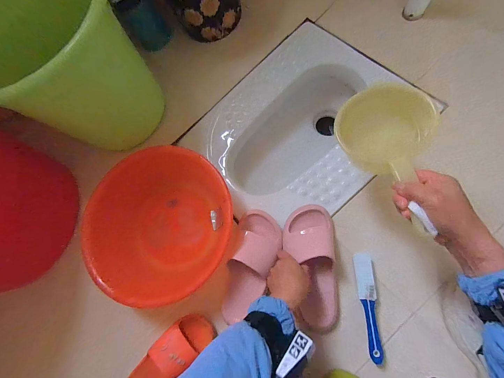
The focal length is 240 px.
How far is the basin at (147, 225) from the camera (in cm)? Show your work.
Opposite edges: (157, 145), (157, 307)
True size across the view ≈ 38.9 cm
Size in pixels = 307 - 145 = 162 px
Depth = focal length × true size / size in pixels = 240 × 38.9 / 162 = 57.6 cm
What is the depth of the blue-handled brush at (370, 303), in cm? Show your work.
Opposite edges: (361, 252), (378, 366)
True size across the view ≈ 22.9 cm
Size in pixels = √((378 - 361)² + (366 - 252)²) = 115 px
Depth = focal length × true size / size in pixels = 240 × 22.9 / 115 = 47.8 cm
